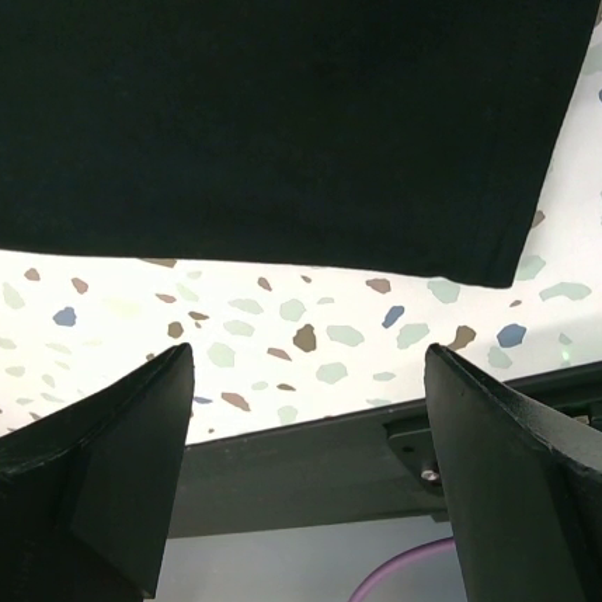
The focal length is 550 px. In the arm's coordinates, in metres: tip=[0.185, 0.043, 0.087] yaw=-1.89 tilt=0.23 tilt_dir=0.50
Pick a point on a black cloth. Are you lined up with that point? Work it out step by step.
Black cloth: pixel (296, 104)
Spot straight below the gripper: (345, 198)
Gap right in the picture ≈ -0.017 m
Gap up in the picture ≈ 0.036 m
Picture right, in the arm's axes = (cos(yaw), sin(yaw)) = (cos(-1.89), sin(-1.89)) = (-0.314, -0.949)
Picture up, in the arm's axes = (-sin(yaw), cos(yaw)) = (0.949, -0.314)
Move = gap right × picture right + gap up × picture up = -0.017 × (-0.314, -0.949) + 0.036 × (0.949, -0.314) = (0.040, 0.005) m
New position = tip + move = (0.185, 0.043) + (0.040, 0.005) = (0.225, 0.048) m
Distance to move = √(0.040² + 0.005²) = 0.040 m
Lined up (within 0.02 m)? 0.040 ≥ 0.02, so no
